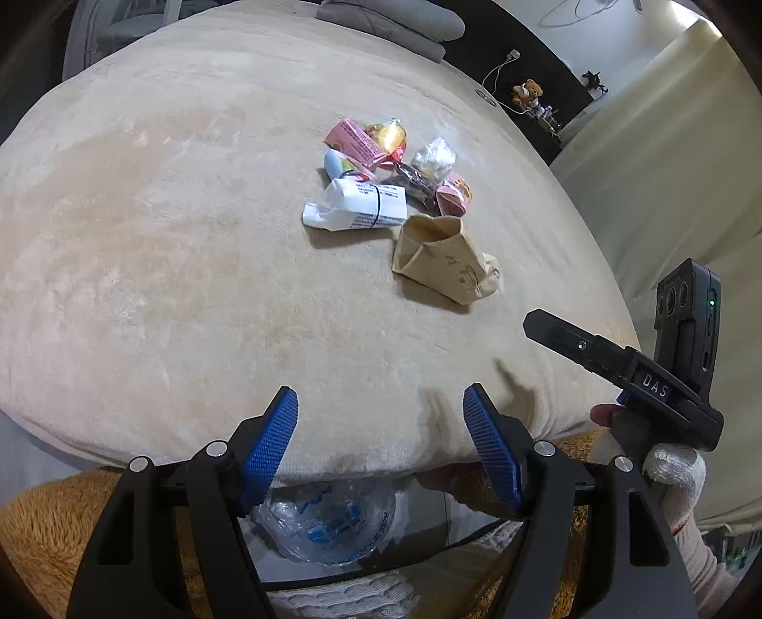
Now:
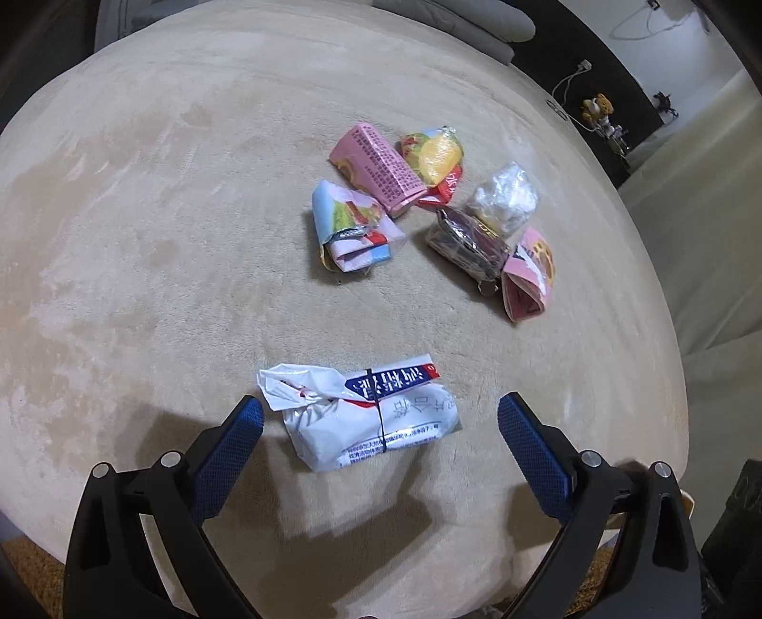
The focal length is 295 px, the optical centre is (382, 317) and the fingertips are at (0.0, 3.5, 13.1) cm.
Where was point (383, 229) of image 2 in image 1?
[366, 173]
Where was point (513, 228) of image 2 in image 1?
[441, 175]
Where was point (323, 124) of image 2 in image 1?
[317, 120]
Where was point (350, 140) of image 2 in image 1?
[339, 128]
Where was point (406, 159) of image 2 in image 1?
[372, 138]
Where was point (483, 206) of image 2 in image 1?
[421, 163]
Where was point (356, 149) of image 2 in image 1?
[344, 133]
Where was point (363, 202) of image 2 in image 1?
[353, 160]
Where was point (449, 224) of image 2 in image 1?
[402, 170]
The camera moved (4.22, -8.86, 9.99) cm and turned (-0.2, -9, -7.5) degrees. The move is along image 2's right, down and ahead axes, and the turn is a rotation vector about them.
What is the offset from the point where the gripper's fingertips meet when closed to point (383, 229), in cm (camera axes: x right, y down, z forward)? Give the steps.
Same point in image 1: (366, 173)
Lens distortion: too large to triangulate
Depth ≈ 15.2 cm
Right of the camera ≈ 0.1 cm
Down from the camera ≈ -4.7 cm
From the fingertips = (right, down, depth) - fingertips = (0.1, -4.7, 15.2) - (0.0, 3.5, 13.1) = (0.1, -8.2, 2.1) cm
Between the fingers? no
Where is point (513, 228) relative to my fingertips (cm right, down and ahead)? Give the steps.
Same point in image 1: (441, 175)
Lens distortion: too large to triangulate
Depth ≈ 19.5 cm
Right of the camera ≈ 9.7 cm
Down from the camera ≈ -6.6 cm
From the fingertips = (right, down, depth) - fingertips = (9.7, -6.6, 19.5) - (0.0, 3.5, 13.1) = (9.7, -10.1, 6.4) cm
Between the fingers? no
